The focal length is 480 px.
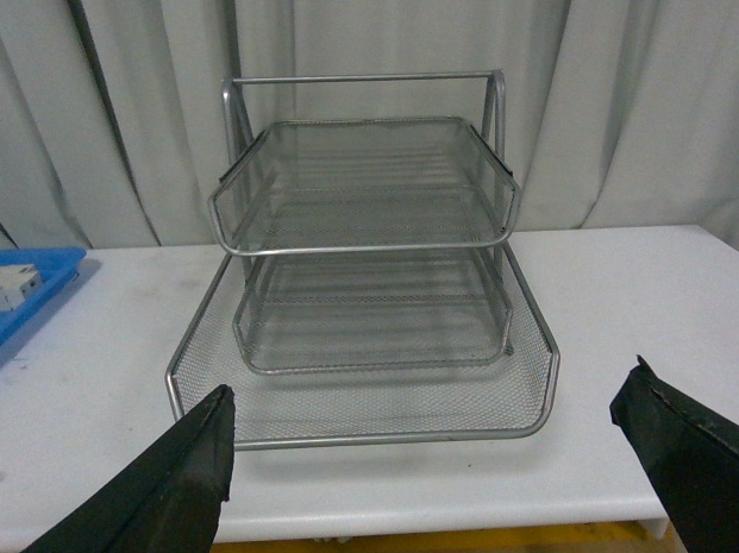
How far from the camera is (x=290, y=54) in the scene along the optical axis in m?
0.62

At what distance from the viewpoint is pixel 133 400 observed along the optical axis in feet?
1.56

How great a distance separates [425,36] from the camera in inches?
23.77

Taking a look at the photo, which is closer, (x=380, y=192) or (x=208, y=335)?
(x=208, y=335)

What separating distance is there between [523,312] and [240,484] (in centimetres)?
26.8

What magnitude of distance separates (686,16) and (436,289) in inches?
18.00

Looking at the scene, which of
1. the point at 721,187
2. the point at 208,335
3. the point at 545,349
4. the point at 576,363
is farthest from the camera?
the point at 721,187

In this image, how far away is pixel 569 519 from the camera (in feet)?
1.18

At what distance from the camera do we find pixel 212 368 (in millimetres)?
368

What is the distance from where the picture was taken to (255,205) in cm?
52.8

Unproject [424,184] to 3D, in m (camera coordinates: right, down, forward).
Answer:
(0.083, -0.138, 0.717)

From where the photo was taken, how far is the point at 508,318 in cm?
41.5

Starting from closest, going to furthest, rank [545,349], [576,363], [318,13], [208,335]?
[545,349] → [208,335] → [576,363] → [318,13]

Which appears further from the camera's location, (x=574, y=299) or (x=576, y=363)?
(x=574, y=299)

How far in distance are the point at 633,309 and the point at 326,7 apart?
533 mm

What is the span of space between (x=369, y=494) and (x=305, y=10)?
0.55 meters

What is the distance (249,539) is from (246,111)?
0.50 meters

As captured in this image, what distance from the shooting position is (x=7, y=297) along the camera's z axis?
0.59m

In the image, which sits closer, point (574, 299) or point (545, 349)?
point (545, 349)

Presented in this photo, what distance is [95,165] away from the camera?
0.67 metres

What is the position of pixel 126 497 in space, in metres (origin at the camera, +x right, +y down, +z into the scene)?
(-0.035, 0.032, 0.068)

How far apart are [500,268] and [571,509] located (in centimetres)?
21.7

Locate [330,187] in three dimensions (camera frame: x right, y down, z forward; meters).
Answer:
(-0.059, -0.134, 0.715)
